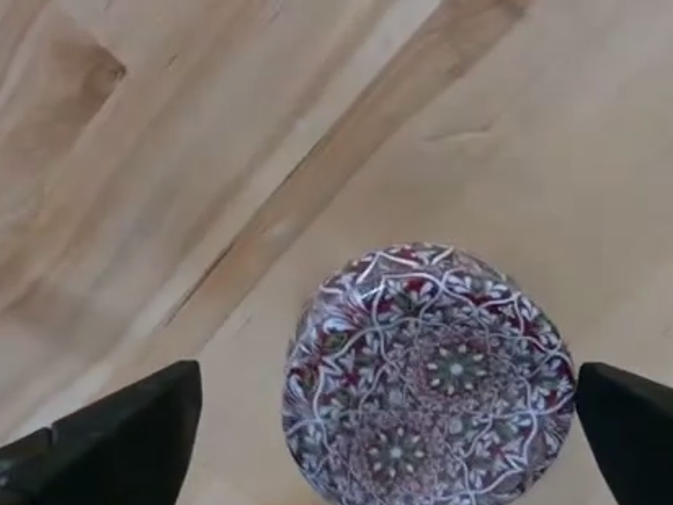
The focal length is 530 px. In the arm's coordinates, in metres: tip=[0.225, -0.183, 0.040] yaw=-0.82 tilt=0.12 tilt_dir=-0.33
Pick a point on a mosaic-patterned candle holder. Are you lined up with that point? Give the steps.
Mosaic-patterned candle holder: pixel (430, 384)
Going straight down, the gripper lands at: (381, 375)
Error right in the picture ≈ 0.011 m
Error up in the picture ≈ -0.003 m
Picture right, in the arm's axes = (cos(yaw), sin(yaw)) = (cos(-0.82), sin(-0.82)) = (0.682, -0.731)
Picture up, in the arm's axes = (-sin(yaw), cos(yaw)) = (0.731, 0.682)
Move = error right * picture right + error up * picture up = 0.011 * (0.682, -0.731) + (-0.003) * (0.731, 0.682) = (0.005, -0.010) m
Target = tip + move = (0.225, -0.183) + (0.005, -0.010) = (0.230, -0.193) m
Distance to move = sqrt(0.005^2 + (-0.010)^2) = 0.011 m
Lined up (within 0.02 m)? 0.011 < 0.02, so yes
